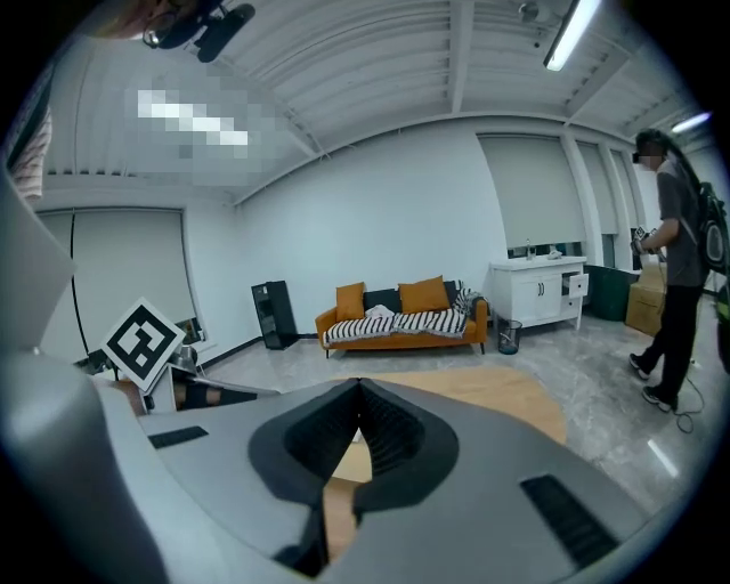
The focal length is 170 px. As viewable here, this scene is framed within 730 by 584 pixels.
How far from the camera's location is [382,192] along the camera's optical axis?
1.963m

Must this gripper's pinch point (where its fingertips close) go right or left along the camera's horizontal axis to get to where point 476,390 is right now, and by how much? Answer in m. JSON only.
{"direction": "right", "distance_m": 0.442}

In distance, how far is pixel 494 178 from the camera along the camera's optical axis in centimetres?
159.3

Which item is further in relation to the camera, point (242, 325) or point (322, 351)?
point (242, 325)

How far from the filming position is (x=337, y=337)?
1.768 meters

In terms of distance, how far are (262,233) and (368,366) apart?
265.2cm

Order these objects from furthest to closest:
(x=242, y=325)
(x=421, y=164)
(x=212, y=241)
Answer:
(x=242, y=325), (x=212, y=241), (x=421, y=164)

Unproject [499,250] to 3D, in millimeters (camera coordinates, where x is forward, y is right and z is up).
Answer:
(1692, 1645, 542)

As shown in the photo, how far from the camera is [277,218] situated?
8.110ft

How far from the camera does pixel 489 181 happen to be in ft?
5.115

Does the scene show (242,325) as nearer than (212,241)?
No

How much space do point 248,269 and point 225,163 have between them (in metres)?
1.797

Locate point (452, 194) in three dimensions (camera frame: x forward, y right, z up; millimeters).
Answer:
(1731, 1088, 1203)

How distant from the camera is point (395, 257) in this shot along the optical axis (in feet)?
6.824

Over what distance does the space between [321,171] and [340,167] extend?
0.991ft

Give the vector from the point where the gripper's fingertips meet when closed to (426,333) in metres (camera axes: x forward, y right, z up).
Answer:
(1.353, 0.591, -0.282)

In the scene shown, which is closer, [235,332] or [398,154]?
[398,154]

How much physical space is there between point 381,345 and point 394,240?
1.253 m

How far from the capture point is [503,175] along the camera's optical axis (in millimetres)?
1543

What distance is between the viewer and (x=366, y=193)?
2021 mm

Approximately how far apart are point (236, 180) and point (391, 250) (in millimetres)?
2815

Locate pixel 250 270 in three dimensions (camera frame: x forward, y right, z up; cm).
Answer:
(281.7, -199.7, 45.7)

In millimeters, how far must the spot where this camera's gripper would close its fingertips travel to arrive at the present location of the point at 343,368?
1741

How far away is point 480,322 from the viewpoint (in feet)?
4.271

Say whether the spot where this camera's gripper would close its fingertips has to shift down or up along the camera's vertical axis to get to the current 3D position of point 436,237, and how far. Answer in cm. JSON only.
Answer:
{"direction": "up", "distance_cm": 74.3}

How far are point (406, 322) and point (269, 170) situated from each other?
9.857 feet

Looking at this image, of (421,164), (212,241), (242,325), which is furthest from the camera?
(242,325)
